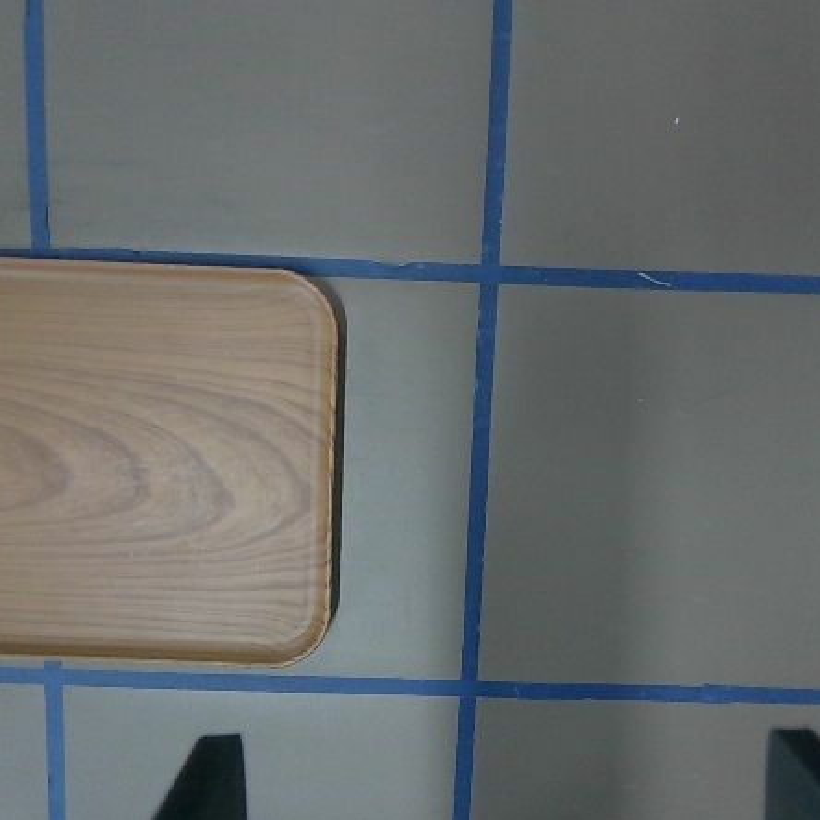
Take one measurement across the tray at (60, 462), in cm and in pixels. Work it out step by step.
Actual size ≈ 22.3 cm
Edge pixels: (78, 656), (94, 265)
Apparent size = √((94 - 78)² + (656 - 265)²) = 391 px
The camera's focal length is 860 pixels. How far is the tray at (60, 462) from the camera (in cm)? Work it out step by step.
Distance = focal length × actual size / apparent size = 860 × 22.3 / 391 = 49.0 cm
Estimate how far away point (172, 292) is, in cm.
46.6
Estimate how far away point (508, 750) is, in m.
0.511
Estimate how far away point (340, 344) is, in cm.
47.1
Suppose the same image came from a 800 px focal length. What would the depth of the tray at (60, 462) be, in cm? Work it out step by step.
Distance = focal length × actual size / apparent size = 800 × 22.3 / 391 = 45.6 cm
